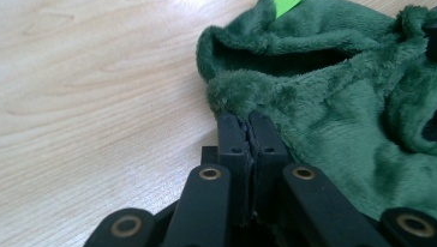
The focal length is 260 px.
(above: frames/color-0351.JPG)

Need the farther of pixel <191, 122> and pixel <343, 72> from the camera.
Pixel <191, 122>
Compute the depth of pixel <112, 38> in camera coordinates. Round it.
Approx. 17 centimeters
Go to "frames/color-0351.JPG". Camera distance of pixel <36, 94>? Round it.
Approx. 15 centimeters
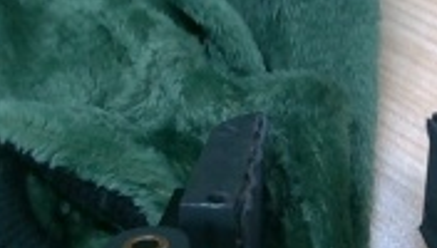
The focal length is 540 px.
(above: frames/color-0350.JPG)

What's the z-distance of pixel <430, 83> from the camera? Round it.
Approx. 13 centimeters
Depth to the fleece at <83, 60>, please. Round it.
Approx. 12 centimeters
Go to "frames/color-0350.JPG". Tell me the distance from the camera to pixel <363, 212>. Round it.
Approx. 9 centimeters
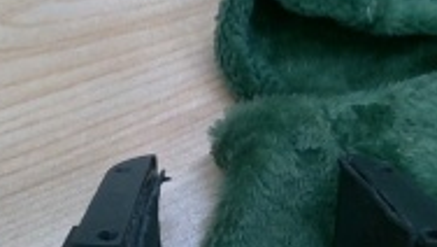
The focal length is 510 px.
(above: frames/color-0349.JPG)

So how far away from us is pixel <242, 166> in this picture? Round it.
Approx. 9 centimeters
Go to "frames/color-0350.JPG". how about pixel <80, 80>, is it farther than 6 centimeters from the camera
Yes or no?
Yes
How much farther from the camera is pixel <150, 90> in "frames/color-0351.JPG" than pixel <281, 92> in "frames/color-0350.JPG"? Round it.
6 centimeters
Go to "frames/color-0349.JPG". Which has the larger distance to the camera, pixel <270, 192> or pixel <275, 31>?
Pixel <275, 31>
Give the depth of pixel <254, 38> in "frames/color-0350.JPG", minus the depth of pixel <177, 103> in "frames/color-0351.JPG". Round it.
-4 centimeters
